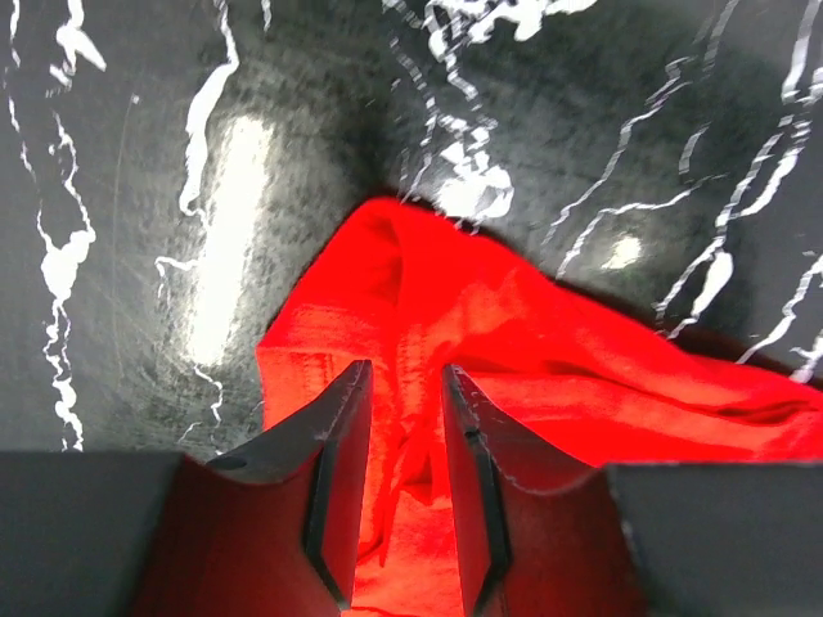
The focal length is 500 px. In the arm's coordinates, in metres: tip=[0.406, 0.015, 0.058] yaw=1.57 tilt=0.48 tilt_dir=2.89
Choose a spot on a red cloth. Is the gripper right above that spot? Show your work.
Red cloth: pixel (413, 295)
Going straight down, the gripper lands at: (398, 341)
Gap right in the picture ≈ 0.005 m
Gap up in the picture ≈ 0.017 m
Picture right, in the arm's axes = (cos(yaw), sin(yaw)) = (cos(1.57), sin(1.57)) = (0.001, 1.000)
Picture up, in the arm's axes = (-sin(yaw), cos(yaw)) = (-1.000, 0.001)
Move = gap right × picture right + gap up × picture up = 0.005 × (0.001, 1.000) + 0.017 × (-1.000, 0.001) = (-0.017, 0.005) m
Target = tip + move = (0.406, 0.015) + (-0.017, 0.005) = (0.389, 0.020) m
Distance to move = √((-0.017)² + 0.005²) = 0.018 m
Lined up (within 0.02 m)? 0.018 < 0.02, so yes
